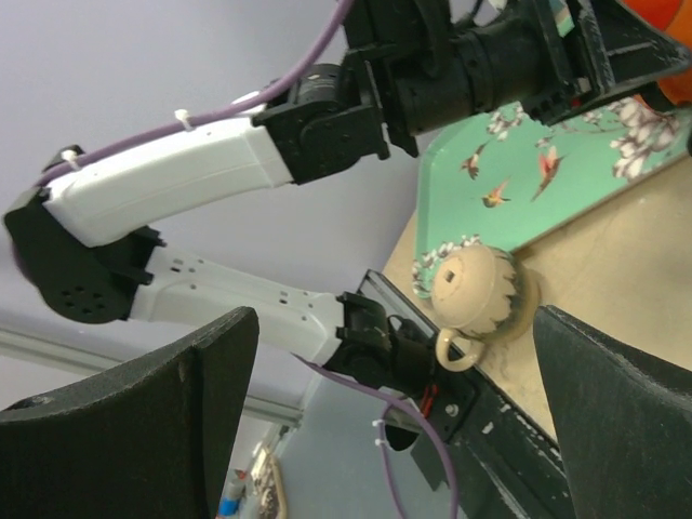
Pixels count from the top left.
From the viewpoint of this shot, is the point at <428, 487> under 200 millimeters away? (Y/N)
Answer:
N.
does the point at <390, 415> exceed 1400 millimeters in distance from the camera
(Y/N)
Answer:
N.
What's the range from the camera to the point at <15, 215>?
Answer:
~36.1 centimeters.
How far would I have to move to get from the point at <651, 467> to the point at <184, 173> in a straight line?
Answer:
~33.4 centimeters.
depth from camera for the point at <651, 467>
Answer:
~7.4 centimeters.
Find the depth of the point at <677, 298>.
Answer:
~33.9 centimeters.
